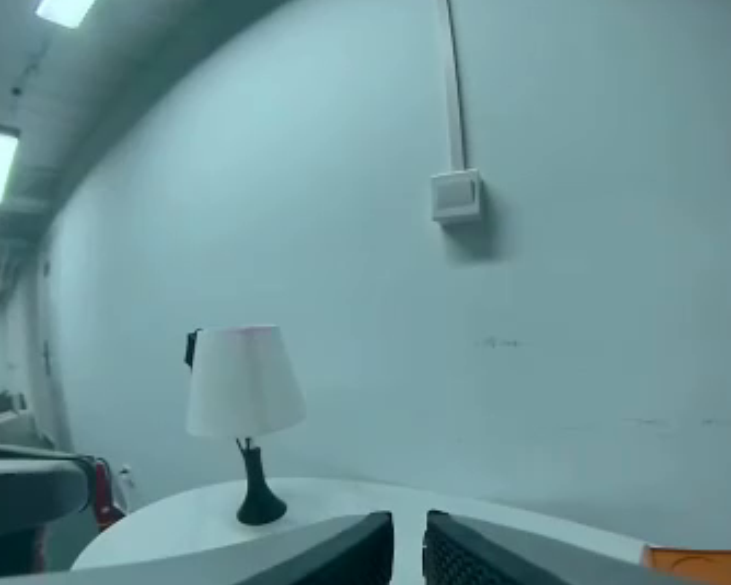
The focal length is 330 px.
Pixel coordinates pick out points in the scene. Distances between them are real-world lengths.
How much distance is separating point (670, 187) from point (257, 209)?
928mm

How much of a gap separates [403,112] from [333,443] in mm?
756

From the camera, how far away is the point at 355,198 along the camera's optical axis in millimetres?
731

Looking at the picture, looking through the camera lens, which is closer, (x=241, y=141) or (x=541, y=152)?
(x=541, y=152)

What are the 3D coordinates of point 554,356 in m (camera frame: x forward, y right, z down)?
(0.501, 0.322, 0.103)

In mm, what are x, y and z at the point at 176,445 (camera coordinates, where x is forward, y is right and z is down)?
(1125, -746, 560)

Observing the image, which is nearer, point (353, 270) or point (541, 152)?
point (541, 152)

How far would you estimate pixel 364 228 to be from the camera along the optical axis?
71.4 cm

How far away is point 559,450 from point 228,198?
41.51 inches

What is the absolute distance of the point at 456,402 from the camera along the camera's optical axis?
586 millimetres

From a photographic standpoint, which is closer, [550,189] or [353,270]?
[550,189]

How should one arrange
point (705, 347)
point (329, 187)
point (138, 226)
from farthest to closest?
point (138, 226) > point (329, 187) > point (705, 347)

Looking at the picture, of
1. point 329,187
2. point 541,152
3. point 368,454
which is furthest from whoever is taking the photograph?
point 329,187

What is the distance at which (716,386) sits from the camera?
1.140 ft

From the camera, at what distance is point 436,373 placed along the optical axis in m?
0.610

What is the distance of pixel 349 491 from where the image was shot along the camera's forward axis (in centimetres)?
63.7

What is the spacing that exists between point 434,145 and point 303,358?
1.812 feet

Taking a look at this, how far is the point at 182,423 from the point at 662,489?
54.79 inches

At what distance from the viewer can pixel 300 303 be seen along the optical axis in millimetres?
795

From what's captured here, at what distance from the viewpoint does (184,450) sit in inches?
42.93

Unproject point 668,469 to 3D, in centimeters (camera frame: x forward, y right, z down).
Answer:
(37.2, 51.3, 28.9)

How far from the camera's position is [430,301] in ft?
2.057

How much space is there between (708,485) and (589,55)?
32.33 inches
